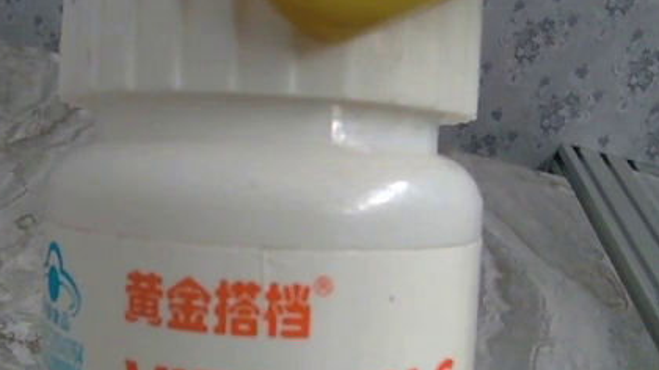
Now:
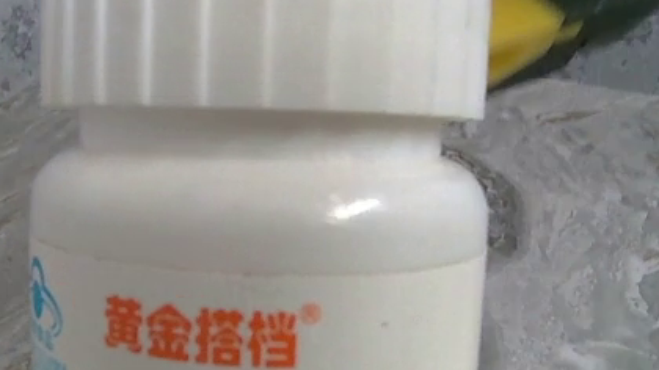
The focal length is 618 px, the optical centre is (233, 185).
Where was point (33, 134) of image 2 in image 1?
out of view
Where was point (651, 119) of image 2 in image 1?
hidden
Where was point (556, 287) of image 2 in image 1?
hidden
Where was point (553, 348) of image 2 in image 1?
hidden
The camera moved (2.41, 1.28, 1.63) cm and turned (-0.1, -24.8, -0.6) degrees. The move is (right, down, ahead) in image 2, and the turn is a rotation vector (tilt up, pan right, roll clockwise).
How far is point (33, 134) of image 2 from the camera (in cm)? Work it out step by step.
Match in image 1: out of view, so can't triangulate
Depth ~ 48.4 cm
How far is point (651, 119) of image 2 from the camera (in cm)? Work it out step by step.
Match in image 1: hidden, so can't triangulate
Depth ~ 44.6 cm
